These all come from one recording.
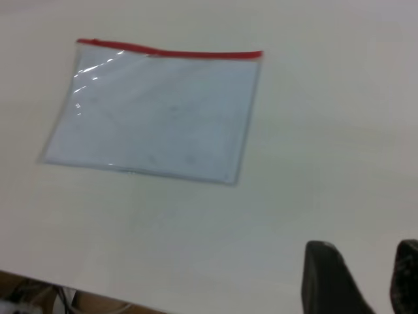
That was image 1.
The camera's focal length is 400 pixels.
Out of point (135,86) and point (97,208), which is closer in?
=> point (97,208)
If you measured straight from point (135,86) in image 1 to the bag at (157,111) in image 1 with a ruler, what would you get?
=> 6.9 cm
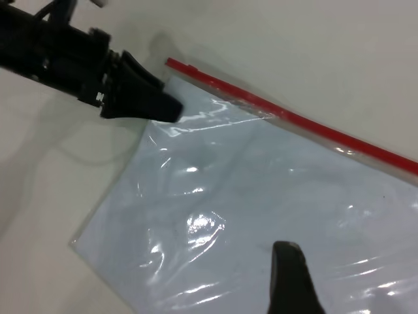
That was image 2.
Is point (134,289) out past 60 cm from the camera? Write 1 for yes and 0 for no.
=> 0
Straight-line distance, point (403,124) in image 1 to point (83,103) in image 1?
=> 47.9 cm
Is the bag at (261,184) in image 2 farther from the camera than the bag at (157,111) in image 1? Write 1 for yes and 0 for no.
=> 0
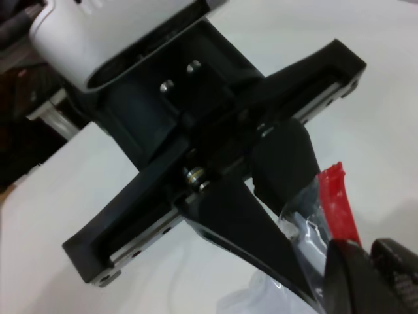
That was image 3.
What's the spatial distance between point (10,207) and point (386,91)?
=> 57.0 cm
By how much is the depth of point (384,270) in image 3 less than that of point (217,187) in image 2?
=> 26.1 cm
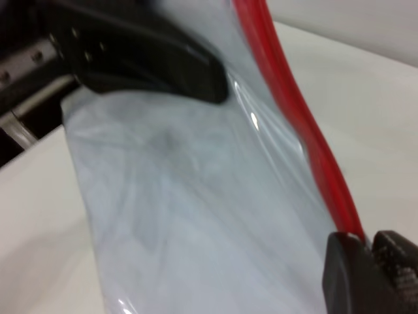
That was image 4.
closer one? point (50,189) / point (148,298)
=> point (148,298)
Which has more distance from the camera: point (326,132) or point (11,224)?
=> point (11,224)
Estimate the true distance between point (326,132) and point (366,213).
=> 9.0 cm
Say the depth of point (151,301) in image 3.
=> 35.7 cm
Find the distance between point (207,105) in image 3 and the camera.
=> 14.3 cm
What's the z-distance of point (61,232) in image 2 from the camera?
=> 43.6 cm
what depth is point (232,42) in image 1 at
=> 65.4 cm
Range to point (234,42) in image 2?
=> 42.7 cm
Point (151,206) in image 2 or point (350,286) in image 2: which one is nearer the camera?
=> point (350,286) in image 2
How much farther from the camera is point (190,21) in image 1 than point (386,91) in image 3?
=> 34.5 cm
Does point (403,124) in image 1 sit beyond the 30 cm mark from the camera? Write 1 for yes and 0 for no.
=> 1
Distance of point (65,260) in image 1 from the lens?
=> 53.0 cm
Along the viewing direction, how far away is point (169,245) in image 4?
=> 35.5 cm
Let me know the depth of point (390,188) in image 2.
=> 30.2 cm
